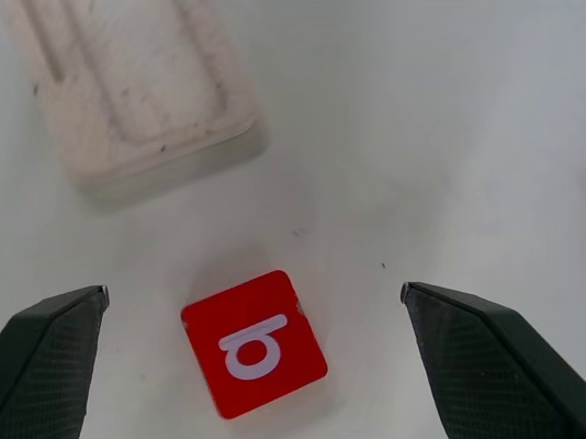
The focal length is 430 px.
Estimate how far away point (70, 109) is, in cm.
13.1
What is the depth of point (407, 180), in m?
0.137
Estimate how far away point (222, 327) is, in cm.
11.3
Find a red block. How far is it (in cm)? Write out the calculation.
Location: (250, 335)
Opposite edges: (230, 289), (277, 398)
Apparent span = √((277 − 230)² + (398 − 289)²) = 119 px
Actual span ≈ 3.0 cm
Depth = focal length × actual span / apparent span = 430 × 3.0 / 119 = 10.8 cm
